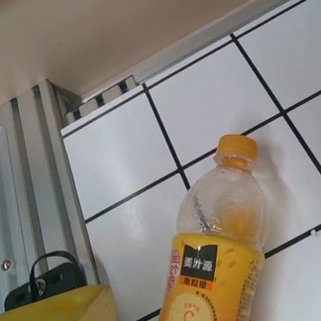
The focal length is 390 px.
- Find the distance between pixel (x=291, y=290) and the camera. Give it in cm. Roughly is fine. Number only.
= 26
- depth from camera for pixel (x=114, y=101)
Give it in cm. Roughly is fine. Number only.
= 41
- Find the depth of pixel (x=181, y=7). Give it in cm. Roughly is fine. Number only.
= 43
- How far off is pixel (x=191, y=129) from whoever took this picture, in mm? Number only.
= 352
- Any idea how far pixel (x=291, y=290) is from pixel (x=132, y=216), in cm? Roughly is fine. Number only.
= 15
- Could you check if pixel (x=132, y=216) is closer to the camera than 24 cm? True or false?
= false
